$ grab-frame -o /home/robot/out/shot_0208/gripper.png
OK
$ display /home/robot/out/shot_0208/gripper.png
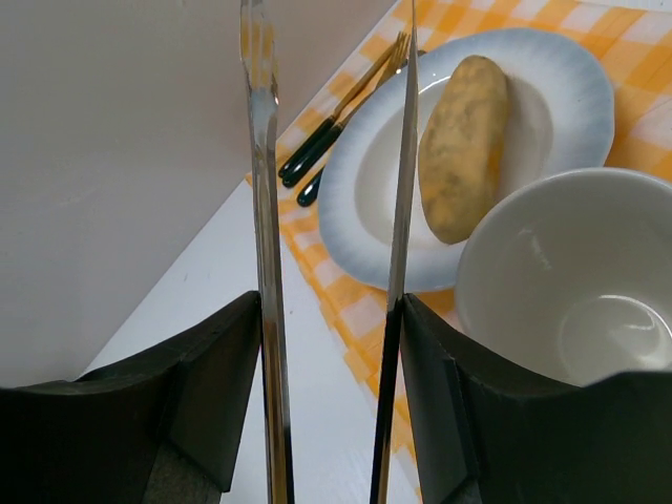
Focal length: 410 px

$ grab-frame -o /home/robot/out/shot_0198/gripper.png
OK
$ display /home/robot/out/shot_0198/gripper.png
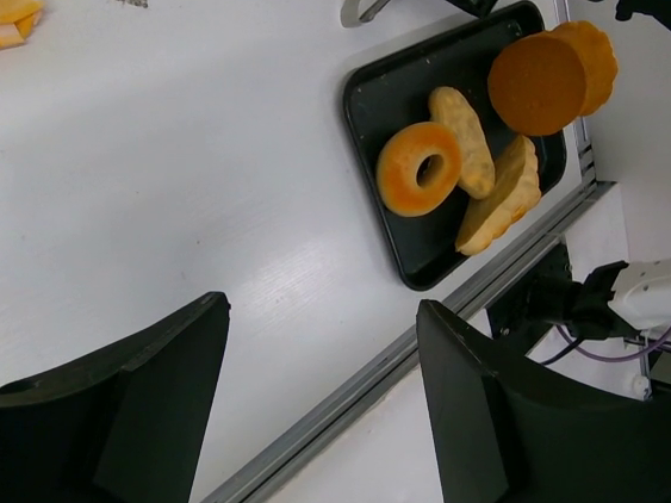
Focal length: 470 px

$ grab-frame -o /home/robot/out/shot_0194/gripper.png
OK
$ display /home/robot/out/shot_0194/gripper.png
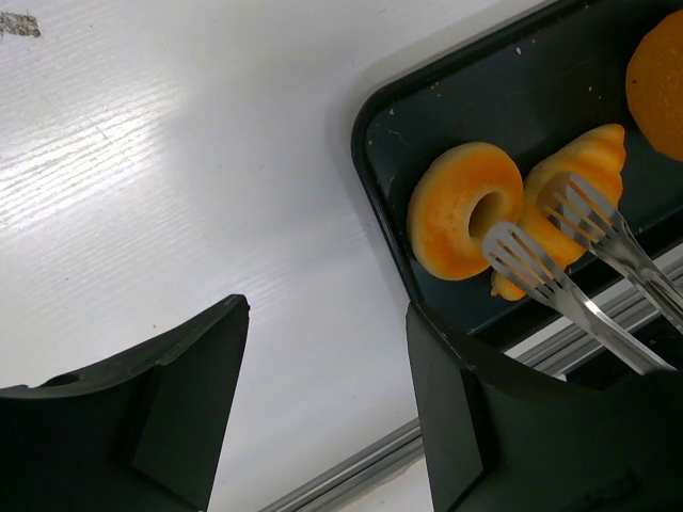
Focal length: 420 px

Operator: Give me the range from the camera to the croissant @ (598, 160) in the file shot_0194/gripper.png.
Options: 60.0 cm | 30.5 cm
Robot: 30.5 cm
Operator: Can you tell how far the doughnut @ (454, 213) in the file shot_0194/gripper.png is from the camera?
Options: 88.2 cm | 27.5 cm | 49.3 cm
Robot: 27.5 cm
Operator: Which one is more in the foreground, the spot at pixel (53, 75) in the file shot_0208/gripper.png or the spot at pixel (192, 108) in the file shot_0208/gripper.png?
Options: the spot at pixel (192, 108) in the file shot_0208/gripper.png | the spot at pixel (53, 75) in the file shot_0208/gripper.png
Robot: the spot at pixel (53, 75) in the file shot_0208/gripper.png
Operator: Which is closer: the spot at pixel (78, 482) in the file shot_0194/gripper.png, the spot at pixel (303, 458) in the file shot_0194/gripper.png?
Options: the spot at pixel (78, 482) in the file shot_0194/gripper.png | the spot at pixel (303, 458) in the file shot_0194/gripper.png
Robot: the spot at pixel (78, 482) in the file shot_0194/gripper.png
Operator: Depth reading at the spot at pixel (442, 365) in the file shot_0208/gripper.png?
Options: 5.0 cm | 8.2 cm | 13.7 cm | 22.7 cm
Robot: 8.2 cm
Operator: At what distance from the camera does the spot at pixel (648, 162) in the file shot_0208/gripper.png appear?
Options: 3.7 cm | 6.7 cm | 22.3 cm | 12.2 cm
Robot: 22.3 cm
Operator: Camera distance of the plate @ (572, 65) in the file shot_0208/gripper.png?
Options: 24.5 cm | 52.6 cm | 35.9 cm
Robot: 24.5 cm
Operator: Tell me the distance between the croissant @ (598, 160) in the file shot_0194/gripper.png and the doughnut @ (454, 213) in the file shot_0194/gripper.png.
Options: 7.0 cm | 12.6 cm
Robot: 12.6 cm
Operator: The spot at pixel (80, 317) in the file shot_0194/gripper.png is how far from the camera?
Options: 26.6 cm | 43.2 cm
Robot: 26.6 cm
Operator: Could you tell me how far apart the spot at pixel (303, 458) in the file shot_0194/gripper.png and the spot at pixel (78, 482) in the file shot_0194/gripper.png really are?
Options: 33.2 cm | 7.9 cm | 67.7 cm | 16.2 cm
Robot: 33.2 cm
